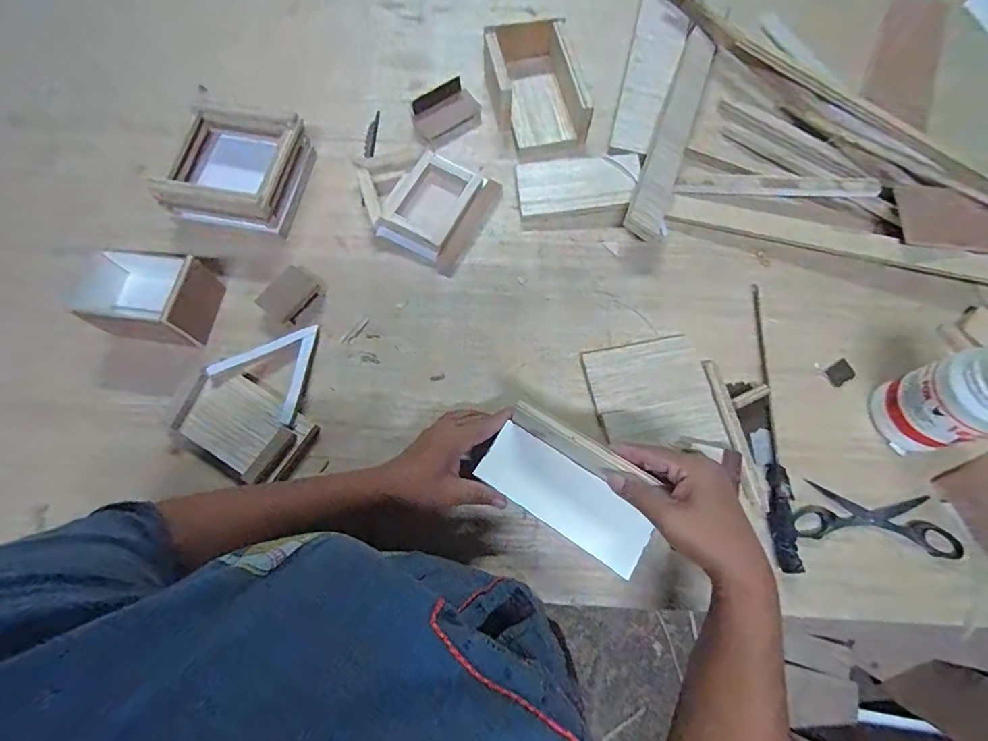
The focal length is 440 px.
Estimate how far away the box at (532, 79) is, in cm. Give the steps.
Edge pixels: (516, 22), (558, 154)
Physical span ≈ 18.6 cm
Span in pixels = sqrt((558 - 516)^2 + (154 - 22)^2) = 139 px
Depth = focal length * physical span / span in pixels = 440 * 18.6 / 139 = 58.9 cm
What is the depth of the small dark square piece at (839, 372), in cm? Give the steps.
Edge pixels: (828, 381), (851, 365)
Physical span ≈ 3.1 cm
Span in pixels = sqrt((851 - 828)^2 + (381 - 365)^2) = 28 px
Depth = focal length * physical span / span in pixels = 440 * 3.1 / 28 = 48.7 cm
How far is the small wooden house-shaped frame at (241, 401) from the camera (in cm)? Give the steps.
Edge pixels: (271, 341), (270, 482)
Physical span ≈ 15.2 cm
Span in pixels = sqrt((271 - 270)^2 + (482 - 341)^2) = 141 px
Depth = focal length * physical span / span in pixels = 440 * 15.2 / 141 = 47.4 cm
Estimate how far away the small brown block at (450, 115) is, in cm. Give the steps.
Edge pixels: (414, 131), (474, 97)
Physical span ≈ 9.3 cm
Span in pixels = sqrt((474 - 414)^2 + (131 - 97)^2) = 69 px
Depth = focal length * physical span / span in pixels = 440 * 9.3 / 69 = 59.3 cm
